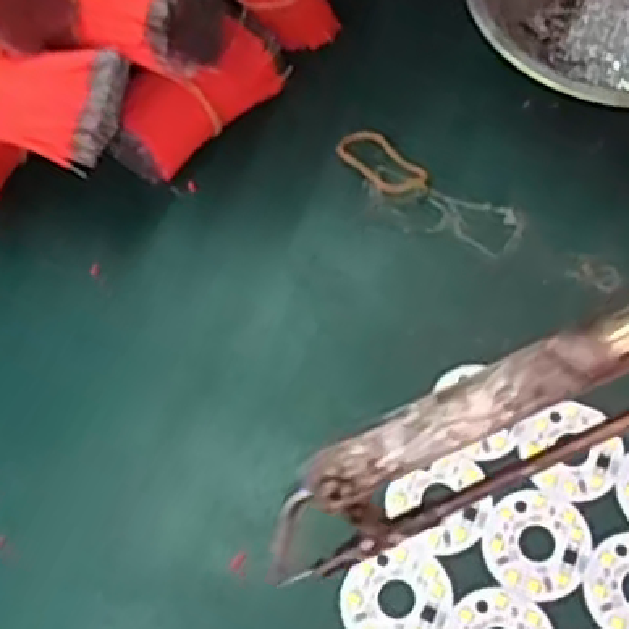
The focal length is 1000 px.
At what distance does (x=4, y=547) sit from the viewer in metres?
0.312

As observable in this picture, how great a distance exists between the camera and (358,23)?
16.20 inches

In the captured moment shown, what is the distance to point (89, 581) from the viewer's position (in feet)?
1.006

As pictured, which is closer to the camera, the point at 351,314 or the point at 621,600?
the point at 621,600

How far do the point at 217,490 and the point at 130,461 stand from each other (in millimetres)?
30

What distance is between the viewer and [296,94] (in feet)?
1.294

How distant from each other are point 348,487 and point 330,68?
23.0 centimetres

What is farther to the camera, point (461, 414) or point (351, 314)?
point (351, 314)

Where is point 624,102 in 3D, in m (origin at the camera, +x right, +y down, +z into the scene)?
(0.106, -0.072, 0.327)

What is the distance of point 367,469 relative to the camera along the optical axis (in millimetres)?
213

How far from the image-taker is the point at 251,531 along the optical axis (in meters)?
0.309

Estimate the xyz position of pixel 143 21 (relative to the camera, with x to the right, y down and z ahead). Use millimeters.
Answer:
(-56, -96, 323)

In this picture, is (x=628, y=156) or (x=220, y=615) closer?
(x=220, y=615)

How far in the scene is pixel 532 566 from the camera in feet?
0.958

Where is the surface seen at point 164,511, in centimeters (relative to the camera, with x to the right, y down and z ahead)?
(-4.5, 5.9, 31.5)

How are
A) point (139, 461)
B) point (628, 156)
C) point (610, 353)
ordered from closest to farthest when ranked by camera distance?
point (610, 353) → point (139, 461) → point (628, 156)

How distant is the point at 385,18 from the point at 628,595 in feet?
0.822

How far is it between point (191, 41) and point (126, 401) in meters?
0.122

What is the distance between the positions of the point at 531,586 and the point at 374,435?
10.4 centimetres

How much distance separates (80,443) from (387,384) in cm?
9.9

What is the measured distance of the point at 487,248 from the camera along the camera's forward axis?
1.131 ft

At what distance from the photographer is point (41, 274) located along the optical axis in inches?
13.96

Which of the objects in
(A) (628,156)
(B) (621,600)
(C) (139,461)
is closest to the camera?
(B) (621,600)
